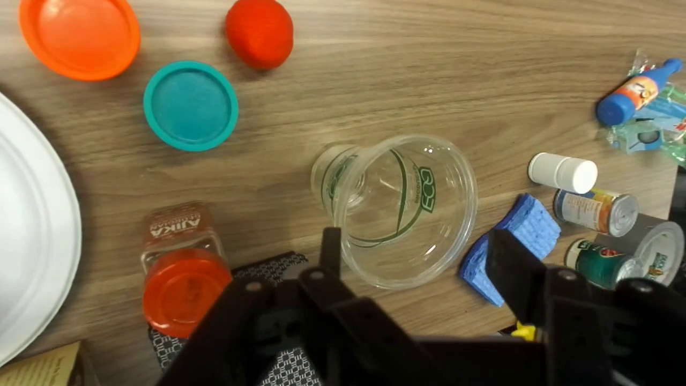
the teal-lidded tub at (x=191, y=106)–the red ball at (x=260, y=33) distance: 6cm
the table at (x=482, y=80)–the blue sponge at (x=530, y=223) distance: 15cm
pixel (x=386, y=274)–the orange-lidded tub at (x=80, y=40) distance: 21cm
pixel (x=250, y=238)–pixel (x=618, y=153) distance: 44cm
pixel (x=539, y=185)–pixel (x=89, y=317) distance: 43cm
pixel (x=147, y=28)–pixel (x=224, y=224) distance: 14cm
